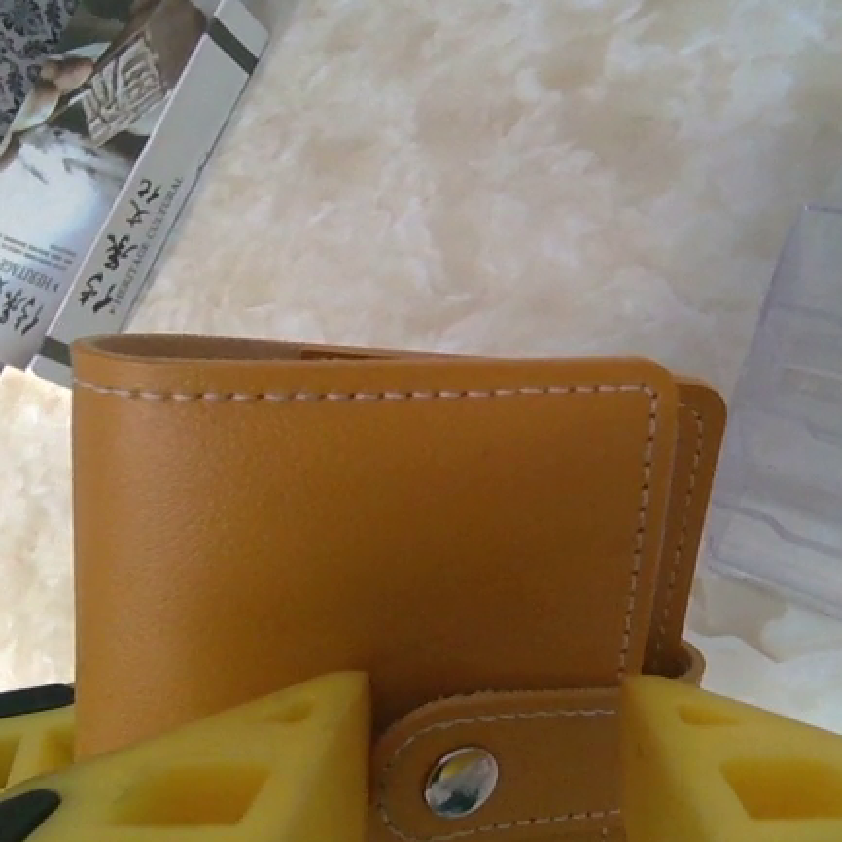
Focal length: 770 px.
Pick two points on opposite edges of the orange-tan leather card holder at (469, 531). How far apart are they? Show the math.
True size ≈ 7.8 cm
Edge pixels: (76, 599), (682, 629)
Size in pixels = √((682 − 76)² + (629 − 599)²) = 607 px
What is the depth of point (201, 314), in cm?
45.8
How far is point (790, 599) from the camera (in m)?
0.270
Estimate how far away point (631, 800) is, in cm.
8.6
